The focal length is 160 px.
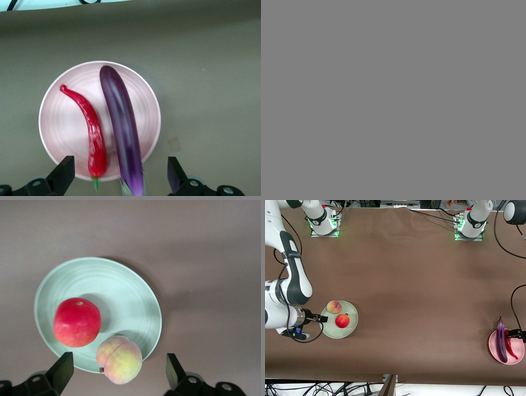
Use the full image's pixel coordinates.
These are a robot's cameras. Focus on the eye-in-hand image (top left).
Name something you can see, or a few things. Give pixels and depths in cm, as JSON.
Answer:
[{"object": "chili", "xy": [91, 130], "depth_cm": 26.9}, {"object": "plate", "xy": [61, 123], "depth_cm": 27.2}]

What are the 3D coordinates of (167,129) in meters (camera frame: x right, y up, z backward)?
(0.069, -0.057, -0.303)

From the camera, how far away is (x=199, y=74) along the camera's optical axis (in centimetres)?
31.0

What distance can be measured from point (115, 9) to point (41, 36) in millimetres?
140

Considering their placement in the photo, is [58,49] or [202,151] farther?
[202,151]

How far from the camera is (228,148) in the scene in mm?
320

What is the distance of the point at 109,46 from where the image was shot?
0.288 m

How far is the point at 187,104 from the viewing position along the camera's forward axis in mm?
307

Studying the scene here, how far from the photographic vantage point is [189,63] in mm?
307

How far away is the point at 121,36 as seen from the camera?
0.290 m

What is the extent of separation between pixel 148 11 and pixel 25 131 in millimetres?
311

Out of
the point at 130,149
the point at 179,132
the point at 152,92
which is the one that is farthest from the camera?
the point at 179,132

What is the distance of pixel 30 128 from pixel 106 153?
0.457 ft

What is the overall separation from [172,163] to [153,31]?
0.246m

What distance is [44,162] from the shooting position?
0.903ft

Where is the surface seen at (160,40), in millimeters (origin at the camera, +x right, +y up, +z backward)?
(55, 113, -300)

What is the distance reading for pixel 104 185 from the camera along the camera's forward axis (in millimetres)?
291

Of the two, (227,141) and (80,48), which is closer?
(80,48)
